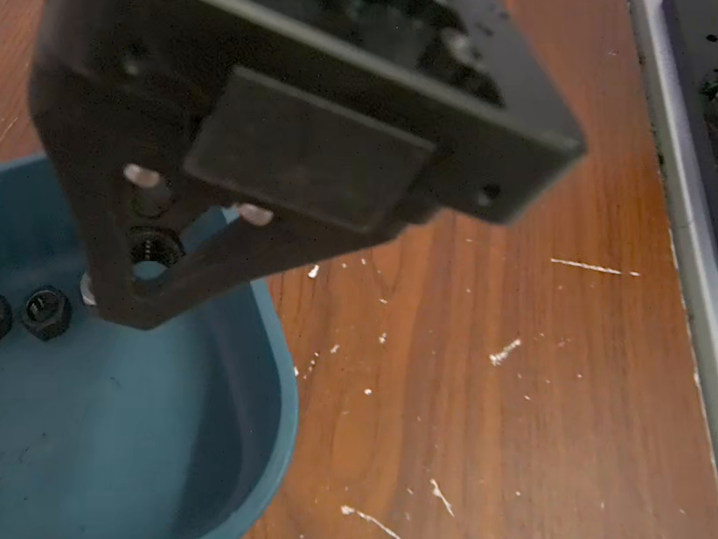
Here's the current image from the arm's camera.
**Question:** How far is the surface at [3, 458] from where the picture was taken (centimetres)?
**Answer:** I'd estimate 23 centimetres.

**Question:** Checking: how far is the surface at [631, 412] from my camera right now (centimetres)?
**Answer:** About 29 centimetres from the camera.

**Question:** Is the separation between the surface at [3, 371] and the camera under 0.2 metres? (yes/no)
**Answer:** No

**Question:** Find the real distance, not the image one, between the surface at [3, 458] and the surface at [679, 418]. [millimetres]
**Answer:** About 281 millimetres apart.

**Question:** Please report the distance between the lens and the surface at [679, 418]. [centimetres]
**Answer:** That's 29 centimetres.

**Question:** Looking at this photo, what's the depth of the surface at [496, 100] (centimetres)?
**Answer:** It's about 8 centimetres away.

